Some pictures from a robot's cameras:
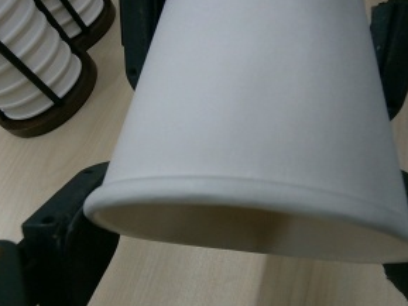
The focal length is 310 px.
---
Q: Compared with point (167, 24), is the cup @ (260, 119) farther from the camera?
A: No
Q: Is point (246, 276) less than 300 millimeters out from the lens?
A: Yes
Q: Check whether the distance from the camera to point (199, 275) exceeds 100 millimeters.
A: Yes
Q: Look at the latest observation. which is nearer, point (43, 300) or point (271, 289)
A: Point (43, 300)
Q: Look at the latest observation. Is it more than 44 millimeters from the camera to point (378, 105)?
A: Yes
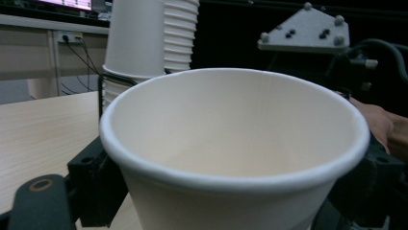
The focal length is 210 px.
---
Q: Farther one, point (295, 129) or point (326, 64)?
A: Point (326, 64)
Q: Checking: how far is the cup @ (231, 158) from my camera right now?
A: 125 millimeters
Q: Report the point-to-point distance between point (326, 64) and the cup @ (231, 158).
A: 90 millimeters
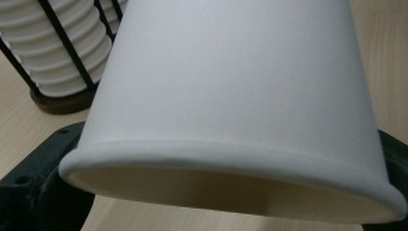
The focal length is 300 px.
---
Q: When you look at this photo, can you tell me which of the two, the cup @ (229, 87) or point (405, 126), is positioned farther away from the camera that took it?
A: Point (405, 126)
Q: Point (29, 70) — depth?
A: 259 millimeters
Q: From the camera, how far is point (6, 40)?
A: 241 millimeters
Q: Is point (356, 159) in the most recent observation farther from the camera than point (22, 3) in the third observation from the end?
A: No
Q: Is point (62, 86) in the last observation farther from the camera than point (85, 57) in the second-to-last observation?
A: No
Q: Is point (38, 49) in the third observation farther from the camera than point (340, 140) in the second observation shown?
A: Yes
